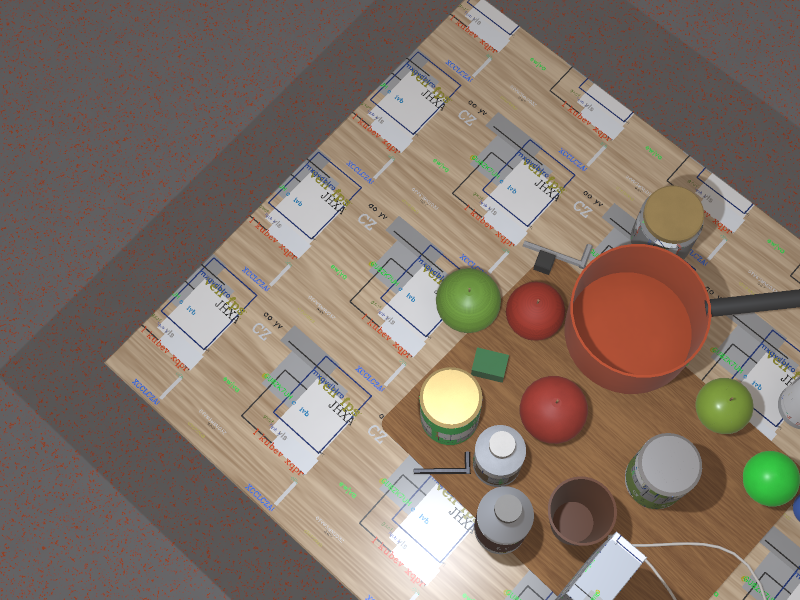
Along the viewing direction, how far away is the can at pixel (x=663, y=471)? About 142 centimeters.
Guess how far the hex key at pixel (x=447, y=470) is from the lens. About 153 centimeters.
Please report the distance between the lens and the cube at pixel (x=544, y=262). About 159 centimeters.
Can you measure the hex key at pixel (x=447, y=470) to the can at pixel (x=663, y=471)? About 27 centimeters.
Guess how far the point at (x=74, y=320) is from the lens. About 227 centimeters.
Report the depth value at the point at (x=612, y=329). About 158 centimeters.
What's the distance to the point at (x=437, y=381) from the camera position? About 146 centimeters.
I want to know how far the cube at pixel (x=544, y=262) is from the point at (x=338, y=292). About 27 centimeters.
